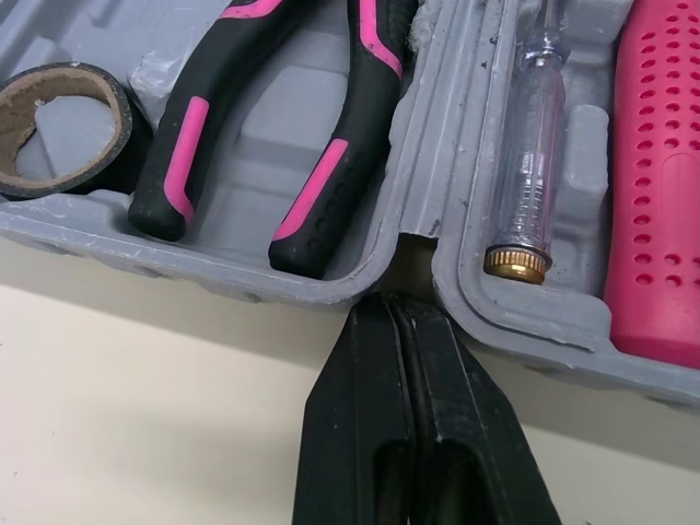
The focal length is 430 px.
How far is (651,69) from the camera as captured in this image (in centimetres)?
10.0

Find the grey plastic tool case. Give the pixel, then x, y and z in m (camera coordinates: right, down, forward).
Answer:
(436, 143), at (0.018, -0.026, 0.092)

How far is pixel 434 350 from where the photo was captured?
0.071m

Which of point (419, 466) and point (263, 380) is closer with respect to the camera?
point (419, 466)

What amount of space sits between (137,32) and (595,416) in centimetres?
15.0

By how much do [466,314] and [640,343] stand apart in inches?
1.29

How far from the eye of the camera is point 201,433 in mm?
95

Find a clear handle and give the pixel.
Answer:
[531,143]

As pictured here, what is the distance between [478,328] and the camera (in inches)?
2.98

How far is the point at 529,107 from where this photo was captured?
103 mm

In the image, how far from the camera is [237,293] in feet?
0.302

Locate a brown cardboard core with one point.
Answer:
[106,88]

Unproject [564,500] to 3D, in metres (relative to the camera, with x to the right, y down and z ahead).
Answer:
(0.043, 0.047, 0.086)

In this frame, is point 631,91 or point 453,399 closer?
point 453,399

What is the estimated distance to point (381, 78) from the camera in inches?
3.99

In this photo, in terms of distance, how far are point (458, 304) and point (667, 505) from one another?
61 mm

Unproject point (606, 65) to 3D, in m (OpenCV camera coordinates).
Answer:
(0.068, -0.053, 0.112)

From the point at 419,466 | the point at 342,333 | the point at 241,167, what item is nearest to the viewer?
the point at 419,466

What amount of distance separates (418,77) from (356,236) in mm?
41

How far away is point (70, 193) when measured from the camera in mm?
97
